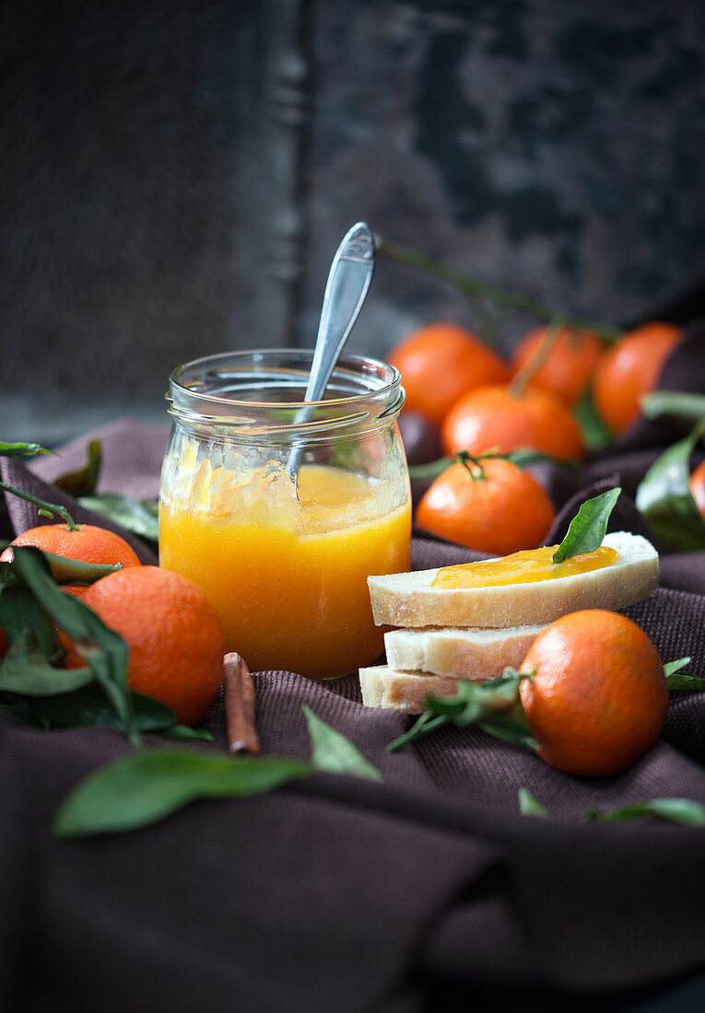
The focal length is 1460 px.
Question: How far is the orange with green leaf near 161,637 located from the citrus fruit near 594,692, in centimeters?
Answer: around 12.7 cm

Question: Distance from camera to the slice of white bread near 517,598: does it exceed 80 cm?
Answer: nope

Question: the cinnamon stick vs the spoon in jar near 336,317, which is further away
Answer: the spoon in jar

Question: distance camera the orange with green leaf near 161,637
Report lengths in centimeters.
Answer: around 42.7 cm

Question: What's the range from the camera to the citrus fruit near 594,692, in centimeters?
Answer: around 42.5 cm

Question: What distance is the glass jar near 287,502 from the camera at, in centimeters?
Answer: around 47.9 cm

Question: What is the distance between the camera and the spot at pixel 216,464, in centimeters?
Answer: around 49.1 cm

